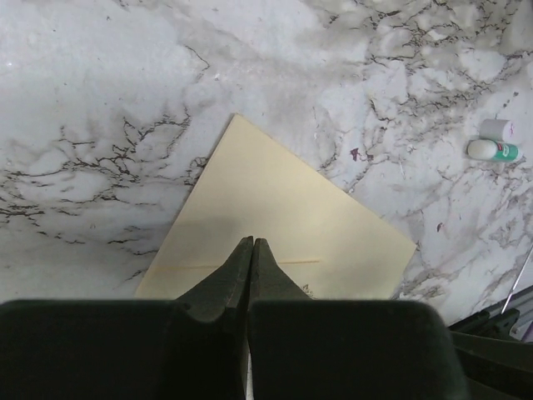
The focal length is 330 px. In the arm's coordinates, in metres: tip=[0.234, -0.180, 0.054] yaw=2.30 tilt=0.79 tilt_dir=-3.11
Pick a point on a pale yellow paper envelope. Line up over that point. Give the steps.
Pale yellow paper envelope: at (254, 191)
Going straight down, the gripper lands at: (215, 218)
Error right in the picture ~ 0.025 m
Error up in the picture ~ 0.013 m
Picture right, in the arm's axes = (cos(yaw), sin(yaw)) = (cos(2.30), sin(2.30)) = (-0.666, 0.746)
Picture up, in the arm's axes = (-sin(yaw), cos(yaw)) = (-0.746, -0.666)
Move = error right * picture right + error up * picture up = 0.025 * (-0.666, 0.746) + 0.013 * (-0.746, -0.666) = (-0.026, 0.010) m
Target = tip + move = (0.234, -0.180) + (-0.026, 0.010) = (0.208, -0.170) m
Distance to move = sqrt((-0.026)**2 + 0.010**2) = 0.028 m
Lined up before moving (within 0.02 m)? 0.028 >= 0.02, so no
